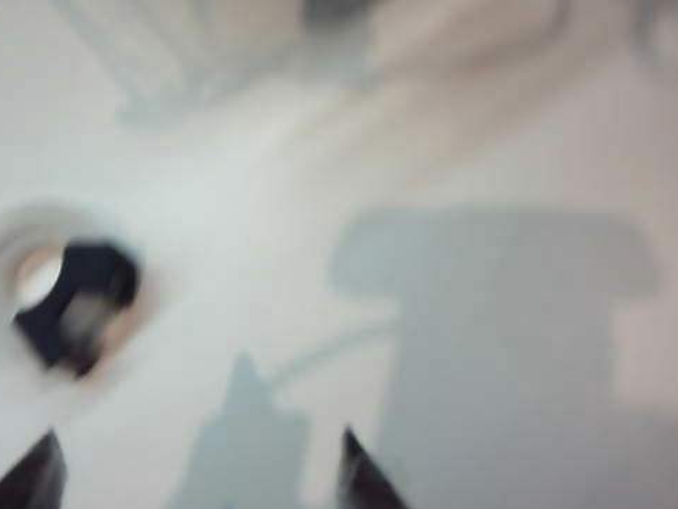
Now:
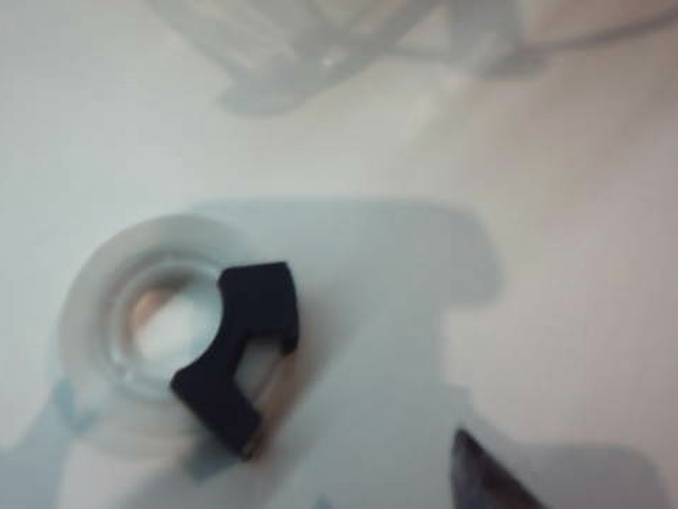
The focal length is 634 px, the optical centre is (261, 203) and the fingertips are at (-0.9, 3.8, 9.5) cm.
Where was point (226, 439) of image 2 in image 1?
[48, 359]
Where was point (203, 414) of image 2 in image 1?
[36, 341]
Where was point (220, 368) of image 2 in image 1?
[51, 308]
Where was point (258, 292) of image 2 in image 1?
[91, 257]
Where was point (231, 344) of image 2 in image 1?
[64, 292]
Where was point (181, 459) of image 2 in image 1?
[31, 373]
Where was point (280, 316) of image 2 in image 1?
[103, 275]
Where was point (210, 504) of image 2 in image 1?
[45, 406]
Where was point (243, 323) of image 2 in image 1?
[74, 278]
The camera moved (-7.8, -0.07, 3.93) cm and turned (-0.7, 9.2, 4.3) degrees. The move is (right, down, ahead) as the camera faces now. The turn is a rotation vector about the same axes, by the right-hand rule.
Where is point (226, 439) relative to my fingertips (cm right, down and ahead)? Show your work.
Match in image 1: (48, 359)
Lens distortion: small
Corrected for the turn = (48, 359) rotated by (0.7, -9.2, -4.3) degrees = (-59, 382)
Parallax in x = -59 - 226 = -285 px
Pixels from centre = -59 - 261 = -320 px
Depth = (focal length * move right - pixels from centre * move ahead) / parallax = (634 * (-7.8) - (-320) * 3.93) / (-285) = (-4945.2 - (-1257.6)) / (-285) = -3687.6 / (-285) = 12.9 cm
Right of the camera = (x - centre x) * depth / focal length = (226 - 261) * 12.9 / 634 = -0.7 cm
Down from the camera = (y - centre y) * depth / focal length = (439 - 203) * 12.9 / 634 = 4.8 cm
From the fingertips = (right, down, depth) - fingertips = (-0.7, 4.8, 12.9) - (-0.9, 3.8, 9.5) = (0.2, 1.0, 3.4) cm
Between the fingers? no
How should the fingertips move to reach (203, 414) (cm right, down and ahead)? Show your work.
Match in image 1: (36, 341)
Lens distortion: small
Corrected for the turn = (36, 341) rotated by (0.7, -9.2, -4.3) degrees = (-74, 364)
Parallax in x = -74 - 203 = -277 px
Pixels from centre = -74 - 261 = -335 px
Depth = (focal length * move right - pixels from centre * move ahead) / parallax = (634 * (-7.8) - (-335) * 3.93) / (-277) = (-4945.2 - (-1316.55)) / (-277) = -3628.65 / (-277) = 13.1 cm
Right of the camera = (x - centre x) * depth / focal length = (203 - 261) * 13.1 / 634 = -1.2 cm
Down from the camera = (y - centre y) * depth / focal length = (414 - 203) * 13.1 / 634 = 4.4 cm
From the fingertips = (right, down, depth) - fingertips = (-1.2, 4.4, 13.1) - (-0.9, 3.8, 9.5) = (-0.3, 0.6, 3.6) cm
Between the fingers? no
